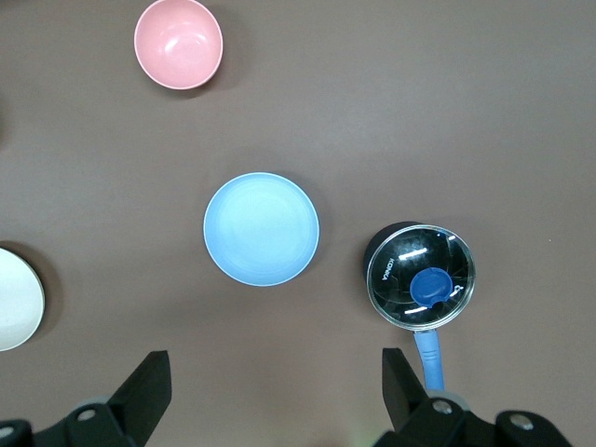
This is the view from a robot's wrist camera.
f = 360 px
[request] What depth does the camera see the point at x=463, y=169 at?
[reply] about 62.0 cm
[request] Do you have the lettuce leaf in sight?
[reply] no
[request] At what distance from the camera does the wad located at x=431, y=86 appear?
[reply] I don't see any wad in this image.
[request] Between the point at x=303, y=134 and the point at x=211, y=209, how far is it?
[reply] about 20.2 cm
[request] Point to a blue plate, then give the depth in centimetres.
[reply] x=260, y=228, 64.0 cm
